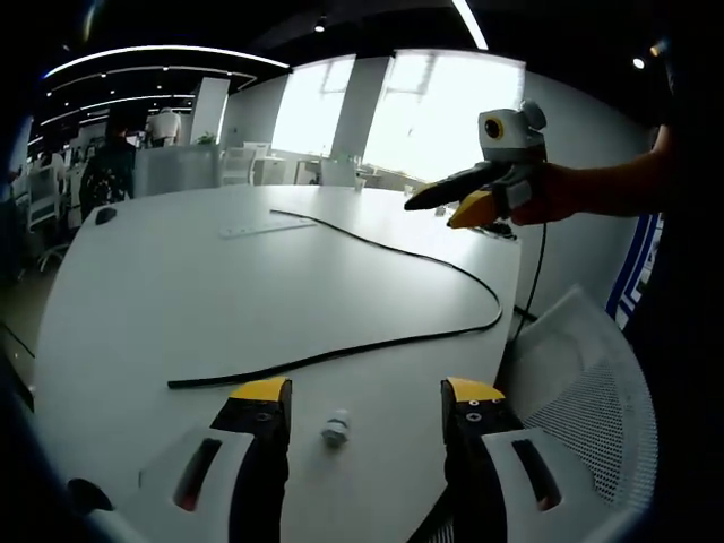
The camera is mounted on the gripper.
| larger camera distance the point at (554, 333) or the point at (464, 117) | point at (464, 117) |
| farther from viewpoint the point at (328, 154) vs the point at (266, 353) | point at (328, 154) |
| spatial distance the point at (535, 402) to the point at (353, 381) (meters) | 0.24 |
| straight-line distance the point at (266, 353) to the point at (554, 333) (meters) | 0.42 |
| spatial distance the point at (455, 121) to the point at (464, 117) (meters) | 0.13 |
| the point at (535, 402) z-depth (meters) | 0.22 |
